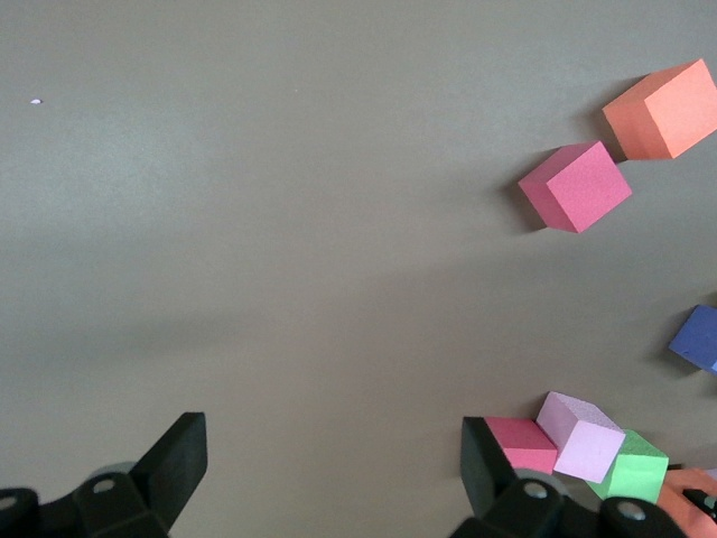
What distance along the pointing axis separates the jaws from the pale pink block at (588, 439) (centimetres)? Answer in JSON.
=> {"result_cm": 27.5}
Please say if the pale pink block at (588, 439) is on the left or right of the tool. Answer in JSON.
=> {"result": "right"}
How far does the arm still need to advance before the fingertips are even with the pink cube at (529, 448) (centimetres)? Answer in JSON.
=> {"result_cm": 27.3}
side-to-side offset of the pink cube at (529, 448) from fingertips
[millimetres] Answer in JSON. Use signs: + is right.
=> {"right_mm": 184}
